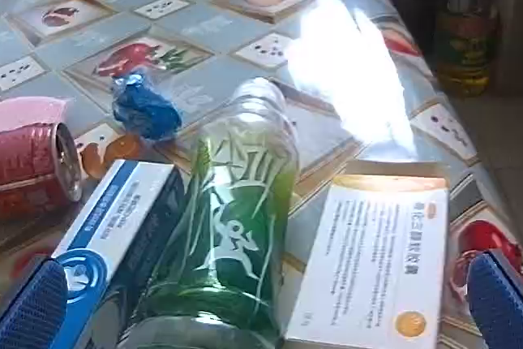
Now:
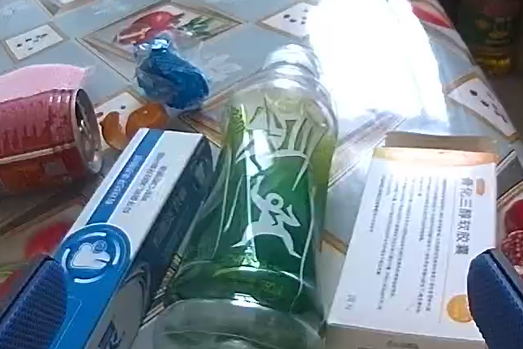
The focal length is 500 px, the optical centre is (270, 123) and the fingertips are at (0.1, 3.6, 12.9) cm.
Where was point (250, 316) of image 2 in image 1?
[214, 332]
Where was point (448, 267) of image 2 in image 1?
[398, 286]
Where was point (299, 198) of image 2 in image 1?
[259, 225]
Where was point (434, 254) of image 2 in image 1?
[385, 274]
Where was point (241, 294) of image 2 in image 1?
[205, 312]
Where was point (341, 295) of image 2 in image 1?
[298, 313]
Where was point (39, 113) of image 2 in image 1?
[22, 145]
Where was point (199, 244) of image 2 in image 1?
[168, 267]
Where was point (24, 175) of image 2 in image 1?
[9, 204]
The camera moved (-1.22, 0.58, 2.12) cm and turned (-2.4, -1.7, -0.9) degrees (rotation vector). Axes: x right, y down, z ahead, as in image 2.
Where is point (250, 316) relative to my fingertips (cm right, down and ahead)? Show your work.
Match in image 1: (214, 332)
Lens distortion: too large to triangulate
Depth by eye ~ 17.1 cm
Right of the camera ~ -0.7 cm
Down from the camera ~ 7.0 cm
Offset = (right, down, depth) - fingertips = (-0.7, 7.0, 17.1) - (0.1, 3.6, 12.9) = (-0.8, 3.4, 4.2) cm
Between the fingers? no
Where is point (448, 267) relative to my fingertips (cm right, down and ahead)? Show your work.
Match in image 1: (398, 286)
Lens distortion: too large to triangulate
Depth by eye ~ 20.9 cm
Right of the camera ~ 8.0 cm
Down from the camera ~ 6.5 cm
Offset = (right, down, depth) - fingertips = (8.0, 6.5, 20.9) - (0.1, 3.6, 12.9) = (7.9, 2.9, 8.0) cm
Between the fingers? no
